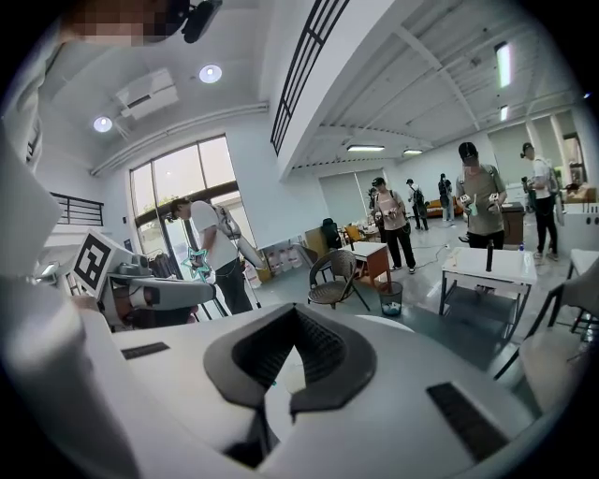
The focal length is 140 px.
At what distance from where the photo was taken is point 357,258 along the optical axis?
1.806 metres

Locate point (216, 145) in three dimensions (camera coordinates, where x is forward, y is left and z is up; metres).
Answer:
(3.821, 2.665, 2.905)

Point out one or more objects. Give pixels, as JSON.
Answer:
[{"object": "teal star", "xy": [197, 262]}]

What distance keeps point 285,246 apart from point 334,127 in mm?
2929

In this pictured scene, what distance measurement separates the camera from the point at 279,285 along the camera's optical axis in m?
2.847

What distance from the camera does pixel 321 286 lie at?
4.602ft

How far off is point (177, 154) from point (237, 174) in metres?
2.351

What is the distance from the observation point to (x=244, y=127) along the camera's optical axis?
380.5cm

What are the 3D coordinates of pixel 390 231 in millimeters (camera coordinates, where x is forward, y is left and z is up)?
(2235, -1652, 36)

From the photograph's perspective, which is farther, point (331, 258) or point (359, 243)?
point (359, 243)

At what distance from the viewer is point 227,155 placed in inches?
154.74

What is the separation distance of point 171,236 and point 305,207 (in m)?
4.272

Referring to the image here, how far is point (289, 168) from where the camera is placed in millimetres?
3350

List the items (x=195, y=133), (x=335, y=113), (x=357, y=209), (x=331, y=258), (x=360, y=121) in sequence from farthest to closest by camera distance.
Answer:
(x=357, y=209)
(x=195, y=133)
(x=360, y=121)
(x=335, y=113)
(x=331, y=258)

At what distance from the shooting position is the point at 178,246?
351.0 cm

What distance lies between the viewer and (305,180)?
172.43 inches

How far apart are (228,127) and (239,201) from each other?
252.8 cm

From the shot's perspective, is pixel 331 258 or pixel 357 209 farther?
pixel 357 209
